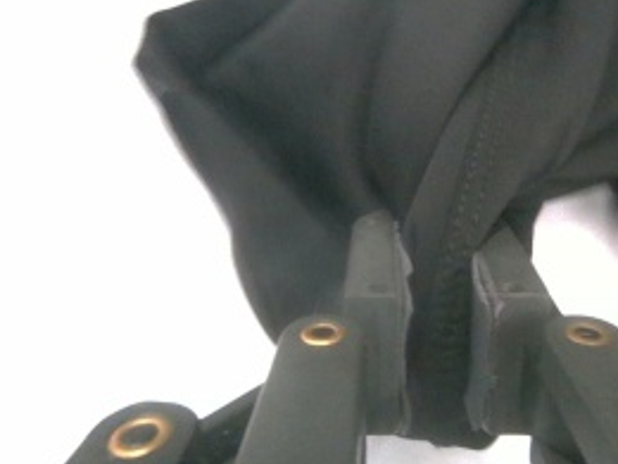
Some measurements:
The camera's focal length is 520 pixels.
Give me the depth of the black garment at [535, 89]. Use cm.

9.8 cm.

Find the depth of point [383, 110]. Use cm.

11.2 cm.

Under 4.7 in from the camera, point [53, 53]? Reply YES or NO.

NO.

